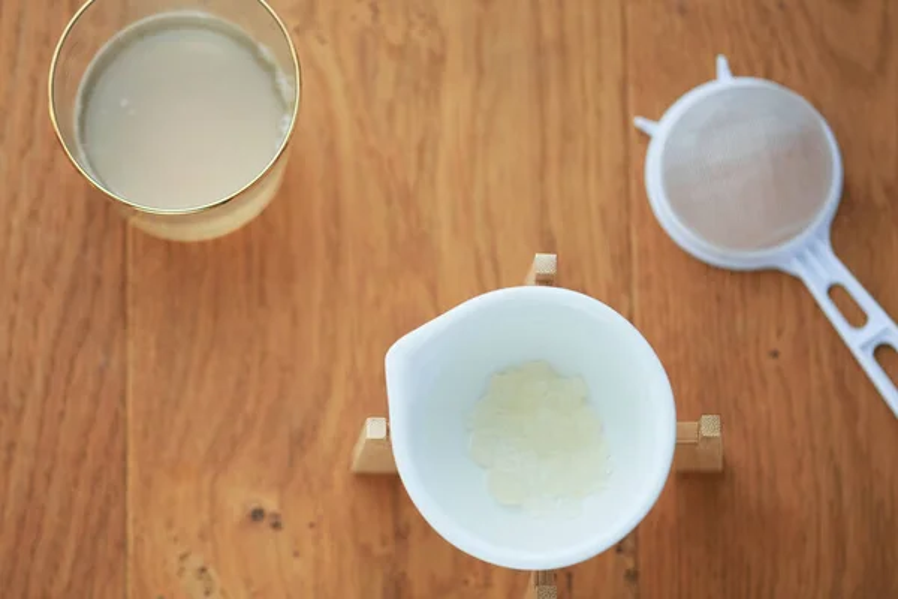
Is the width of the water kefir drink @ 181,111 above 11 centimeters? No.
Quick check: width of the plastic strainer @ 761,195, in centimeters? Approx. 6.7 centimeters.
